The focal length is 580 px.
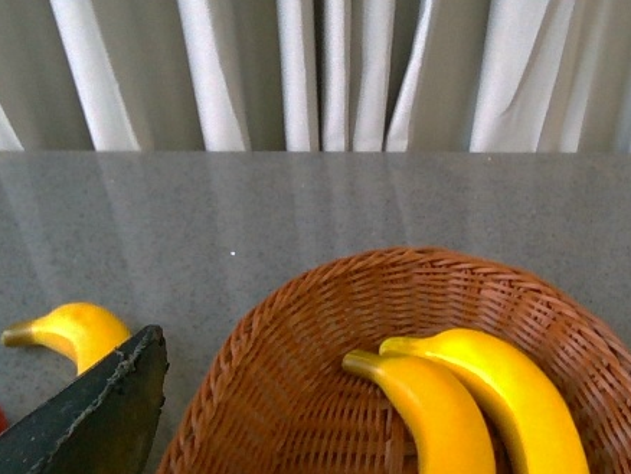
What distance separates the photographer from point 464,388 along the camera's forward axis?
32.4 centimetres

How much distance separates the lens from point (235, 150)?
69.0cm

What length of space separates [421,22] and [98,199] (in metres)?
0.375

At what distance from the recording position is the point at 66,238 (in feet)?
1.808

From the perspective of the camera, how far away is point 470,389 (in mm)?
330

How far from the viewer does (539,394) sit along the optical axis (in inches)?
12.05

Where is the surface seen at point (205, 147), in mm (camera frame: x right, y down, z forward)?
(-136, -112, 723)

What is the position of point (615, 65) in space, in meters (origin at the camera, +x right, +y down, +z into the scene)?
(0.327, -0.187, 0.595)

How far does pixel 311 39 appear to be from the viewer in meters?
0.599

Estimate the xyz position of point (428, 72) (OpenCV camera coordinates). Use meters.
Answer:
(0.122, -0.178, 0.608)

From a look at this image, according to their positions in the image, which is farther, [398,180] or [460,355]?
[398,180]

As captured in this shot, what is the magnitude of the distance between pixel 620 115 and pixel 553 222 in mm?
205

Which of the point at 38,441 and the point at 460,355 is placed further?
the point at 460,355

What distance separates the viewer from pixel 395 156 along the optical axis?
66.3 centimetres

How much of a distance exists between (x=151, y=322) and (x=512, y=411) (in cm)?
27.4

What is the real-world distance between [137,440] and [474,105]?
24.17 inches

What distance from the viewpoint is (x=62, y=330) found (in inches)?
15.89

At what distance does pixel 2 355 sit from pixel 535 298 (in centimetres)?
37.4

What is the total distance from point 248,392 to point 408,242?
0.787 ft

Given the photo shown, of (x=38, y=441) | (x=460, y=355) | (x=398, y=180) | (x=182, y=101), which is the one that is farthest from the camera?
(x=182, y=101)

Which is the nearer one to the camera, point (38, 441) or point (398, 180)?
point (38, 441)

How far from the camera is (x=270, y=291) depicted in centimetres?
47.4

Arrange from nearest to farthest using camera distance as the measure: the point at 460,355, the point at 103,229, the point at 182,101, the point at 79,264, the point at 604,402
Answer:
the point at 604,402
the point at 460,355
the point at 79,264
the point at 103,229
the point at 182,101
